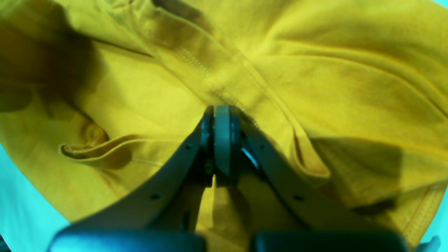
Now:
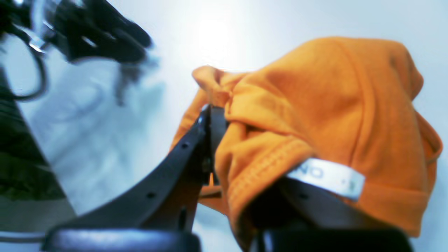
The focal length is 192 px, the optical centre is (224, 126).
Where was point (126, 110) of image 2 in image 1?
out of view
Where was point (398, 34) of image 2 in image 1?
out of view
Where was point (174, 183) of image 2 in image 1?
on the gripper
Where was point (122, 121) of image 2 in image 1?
out of view
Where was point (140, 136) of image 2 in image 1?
out of view
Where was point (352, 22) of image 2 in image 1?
out of view
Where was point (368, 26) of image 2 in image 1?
out of view
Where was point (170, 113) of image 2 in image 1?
out of view
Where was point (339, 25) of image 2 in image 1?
out of view
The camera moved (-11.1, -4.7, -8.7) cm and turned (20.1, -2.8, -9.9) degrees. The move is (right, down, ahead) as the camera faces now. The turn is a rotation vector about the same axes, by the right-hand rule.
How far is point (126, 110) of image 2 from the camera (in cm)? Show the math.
Match in image 1: out of view, so can't triangulate
Depth by eye ≈ 28.8 cm
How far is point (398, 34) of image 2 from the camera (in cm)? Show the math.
Match in image 1: out of view, so can't triangulate
Depth by eye ≈ 21.2 cm
